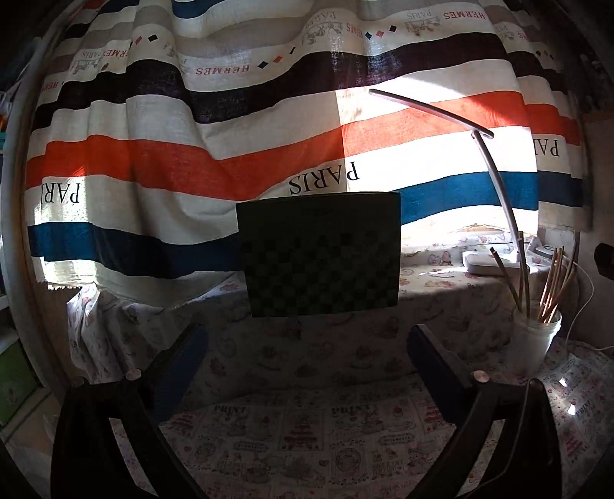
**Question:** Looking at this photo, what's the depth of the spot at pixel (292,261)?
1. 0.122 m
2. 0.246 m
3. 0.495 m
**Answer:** 2.

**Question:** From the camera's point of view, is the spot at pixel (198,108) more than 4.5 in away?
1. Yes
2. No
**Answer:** 1.

